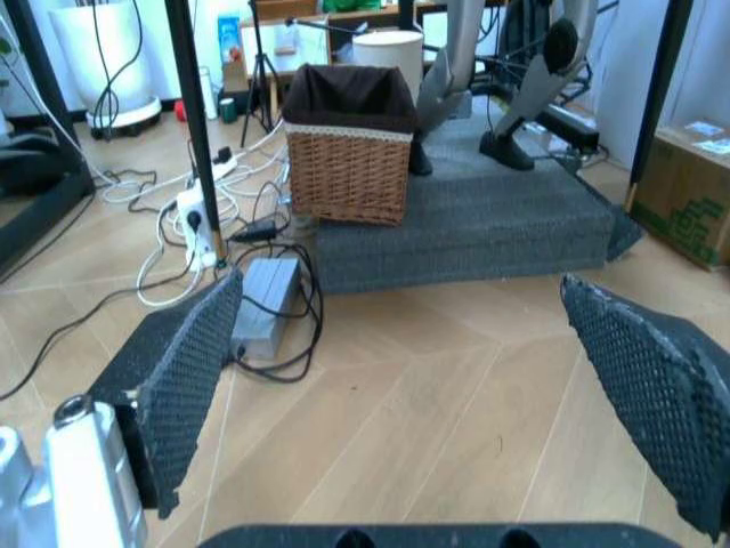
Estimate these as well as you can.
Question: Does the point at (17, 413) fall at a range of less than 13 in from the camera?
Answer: no

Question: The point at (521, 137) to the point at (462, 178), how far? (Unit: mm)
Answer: I'd say 379 mm.

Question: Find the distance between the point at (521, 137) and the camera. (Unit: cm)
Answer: The depth is 135.8 cm.

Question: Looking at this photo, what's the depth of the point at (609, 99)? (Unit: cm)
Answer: I'd say 149.4 cm.

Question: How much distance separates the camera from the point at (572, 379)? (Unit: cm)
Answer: 74.7 cm, roughly.

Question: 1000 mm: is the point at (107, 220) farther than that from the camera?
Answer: yes

